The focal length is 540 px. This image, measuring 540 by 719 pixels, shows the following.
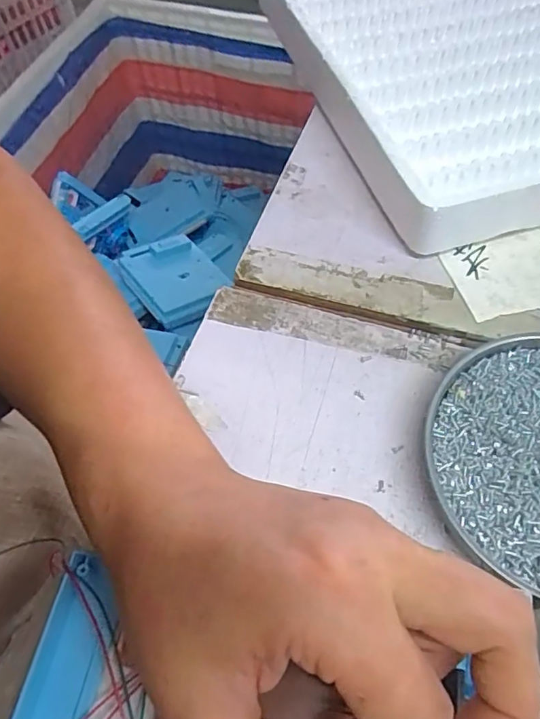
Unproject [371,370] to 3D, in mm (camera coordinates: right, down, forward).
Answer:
(59, 7, 304)

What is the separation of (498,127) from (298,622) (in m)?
0.35

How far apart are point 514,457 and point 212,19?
3.400 ft

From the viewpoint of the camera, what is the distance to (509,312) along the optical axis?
30.5 cm

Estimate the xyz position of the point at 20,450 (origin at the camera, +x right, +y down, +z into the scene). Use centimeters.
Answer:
(-17.1, 6.4, 38.9)

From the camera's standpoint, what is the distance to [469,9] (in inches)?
17.18

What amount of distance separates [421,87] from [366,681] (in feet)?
1.26

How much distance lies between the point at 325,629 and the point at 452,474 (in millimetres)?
149

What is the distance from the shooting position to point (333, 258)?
1.106ft

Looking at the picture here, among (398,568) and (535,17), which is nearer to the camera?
(398,568)

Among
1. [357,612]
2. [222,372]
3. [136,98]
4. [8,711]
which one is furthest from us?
[136,98]

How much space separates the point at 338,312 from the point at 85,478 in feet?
0.60

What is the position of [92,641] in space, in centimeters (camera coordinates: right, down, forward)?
(-6.6, 10.7, 20.9)

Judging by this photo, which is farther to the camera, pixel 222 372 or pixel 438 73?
pixel 438 73

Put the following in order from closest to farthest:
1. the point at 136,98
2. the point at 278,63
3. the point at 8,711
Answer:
1. the point at 8,711
2. the point at 278,63
3. the point at 136,98

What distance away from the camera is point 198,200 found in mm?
999

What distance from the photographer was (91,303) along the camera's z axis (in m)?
0.25

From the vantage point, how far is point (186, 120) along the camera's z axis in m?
1.22

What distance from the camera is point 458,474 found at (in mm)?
259

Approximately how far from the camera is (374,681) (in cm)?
12.9

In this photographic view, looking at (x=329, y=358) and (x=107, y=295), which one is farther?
(x=329, y=358)

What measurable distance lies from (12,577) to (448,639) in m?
0.28

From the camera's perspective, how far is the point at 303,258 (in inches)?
13.32
